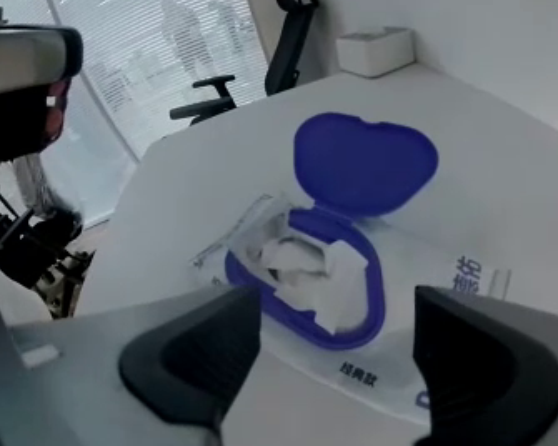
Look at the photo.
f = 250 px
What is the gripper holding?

Nothing; its jaws are open

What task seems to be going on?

Pulling a wipe from a pack

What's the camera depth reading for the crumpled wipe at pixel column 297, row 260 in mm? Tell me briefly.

Estimated at 162 millimetres.

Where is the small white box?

The small white box is on the table, near the wall.

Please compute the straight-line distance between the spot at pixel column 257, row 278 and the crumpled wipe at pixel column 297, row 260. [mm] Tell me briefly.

roughly 28 millimetres

